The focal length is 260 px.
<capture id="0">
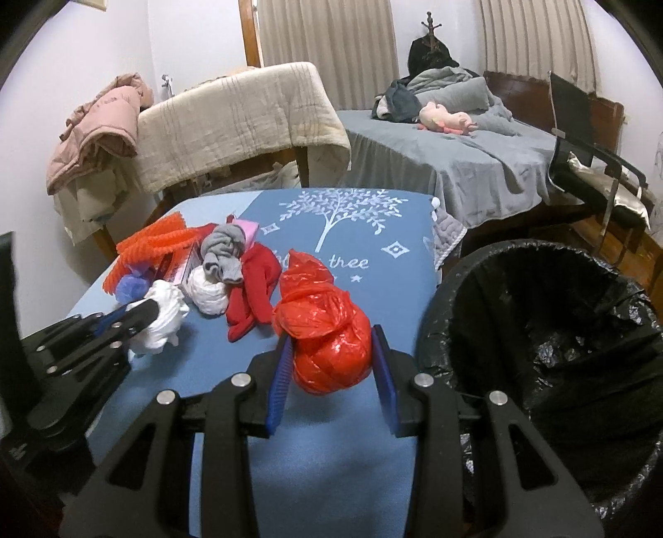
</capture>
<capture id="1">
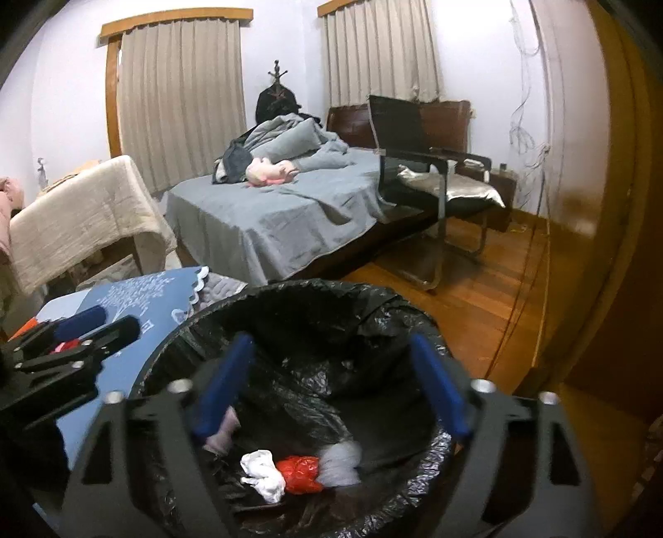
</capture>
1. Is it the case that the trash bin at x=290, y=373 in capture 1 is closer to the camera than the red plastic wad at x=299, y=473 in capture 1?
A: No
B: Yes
A
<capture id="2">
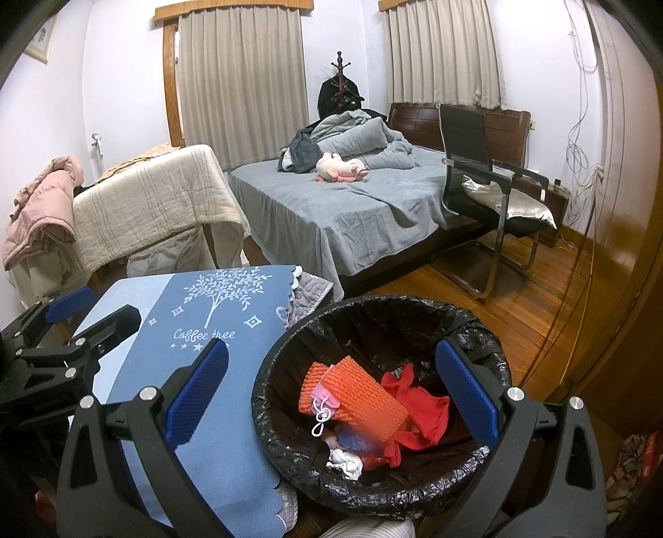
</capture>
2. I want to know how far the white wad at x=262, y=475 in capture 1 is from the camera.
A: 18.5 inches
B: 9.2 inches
B
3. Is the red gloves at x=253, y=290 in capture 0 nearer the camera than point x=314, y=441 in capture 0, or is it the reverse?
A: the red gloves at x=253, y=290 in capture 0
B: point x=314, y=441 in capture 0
B
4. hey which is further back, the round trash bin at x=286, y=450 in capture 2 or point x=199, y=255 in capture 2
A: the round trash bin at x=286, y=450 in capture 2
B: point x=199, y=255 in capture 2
B
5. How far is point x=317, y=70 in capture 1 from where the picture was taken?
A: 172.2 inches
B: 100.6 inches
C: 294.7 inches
B
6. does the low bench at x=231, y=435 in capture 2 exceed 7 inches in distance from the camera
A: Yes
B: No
A
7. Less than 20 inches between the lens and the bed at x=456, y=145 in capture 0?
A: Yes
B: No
B
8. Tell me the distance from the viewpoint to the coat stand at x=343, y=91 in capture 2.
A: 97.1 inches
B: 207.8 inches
A
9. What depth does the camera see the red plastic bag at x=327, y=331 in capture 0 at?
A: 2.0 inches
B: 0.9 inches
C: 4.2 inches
C
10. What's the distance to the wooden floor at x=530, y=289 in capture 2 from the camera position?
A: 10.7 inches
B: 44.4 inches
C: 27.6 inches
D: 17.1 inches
B
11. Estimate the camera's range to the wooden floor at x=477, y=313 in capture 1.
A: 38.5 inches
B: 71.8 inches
A
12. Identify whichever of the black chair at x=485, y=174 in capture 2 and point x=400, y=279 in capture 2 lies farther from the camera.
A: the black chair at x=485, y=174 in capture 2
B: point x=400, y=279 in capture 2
B
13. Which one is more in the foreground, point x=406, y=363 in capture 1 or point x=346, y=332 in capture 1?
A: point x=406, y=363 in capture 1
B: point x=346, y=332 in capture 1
A
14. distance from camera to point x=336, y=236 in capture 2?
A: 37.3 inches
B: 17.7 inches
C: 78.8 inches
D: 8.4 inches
A
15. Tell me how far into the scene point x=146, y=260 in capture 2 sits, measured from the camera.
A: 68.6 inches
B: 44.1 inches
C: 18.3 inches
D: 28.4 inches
A
